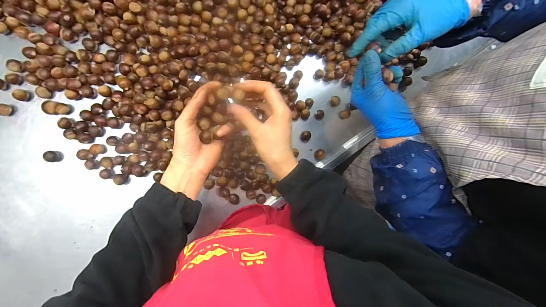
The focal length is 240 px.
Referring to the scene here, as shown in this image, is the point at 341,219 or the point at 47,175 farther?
the point at 47,175

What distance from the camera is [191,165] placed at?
367 mm

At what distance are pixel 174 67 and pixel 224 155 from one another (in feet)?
0.657

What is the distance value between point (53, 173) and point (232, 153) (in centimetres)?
35.8

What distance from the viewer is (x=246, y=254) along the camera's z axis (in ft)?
0.835

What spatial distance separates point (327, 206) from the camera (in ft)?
1.130

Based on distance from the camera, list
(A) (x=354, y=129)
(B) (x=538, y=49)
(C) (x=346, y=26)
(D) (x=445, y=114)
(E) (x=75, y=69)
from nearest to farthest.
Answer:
(B) (x=538, y=49) → (D) (x=445, y=114) → (E) (x=75, y=69) → (C) (x=346, y=26) → (A) (x=354, y=129)

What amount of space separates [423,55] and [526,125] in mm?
418

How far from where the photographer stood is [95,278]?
0.958 feet

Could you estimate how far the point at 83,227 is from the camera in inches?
19.27

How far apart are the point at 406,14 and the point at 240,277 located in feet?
1.297

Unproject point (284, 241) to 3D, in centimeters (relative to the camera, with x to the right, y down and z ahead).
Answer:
(1.4, 10.9, 29.7)

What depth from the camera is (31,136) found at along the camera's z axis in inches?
18.75

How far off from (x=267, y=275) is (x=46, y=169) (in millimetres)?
522

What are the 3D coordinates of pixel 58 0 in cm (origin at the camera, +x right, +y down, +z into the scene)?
(-40.9, -29.2, 46.0)

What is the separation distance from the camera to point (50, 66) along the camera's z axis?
0.464 meters

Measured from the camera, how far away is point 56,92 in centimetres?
47.3

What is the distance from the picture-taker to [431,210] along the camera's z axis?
0.350 m

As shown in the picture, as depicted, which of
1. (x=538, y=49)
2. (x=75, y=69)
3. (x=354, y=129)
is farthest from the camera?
(x=354, y=129)

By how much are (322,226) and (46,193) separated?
0.540 meters

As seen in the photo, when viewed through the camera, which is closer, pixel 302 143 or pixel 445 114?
pixel 445 114

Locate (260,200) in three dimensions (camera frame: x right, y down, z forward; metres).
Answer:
(-0.027, 0.103, 0.527)
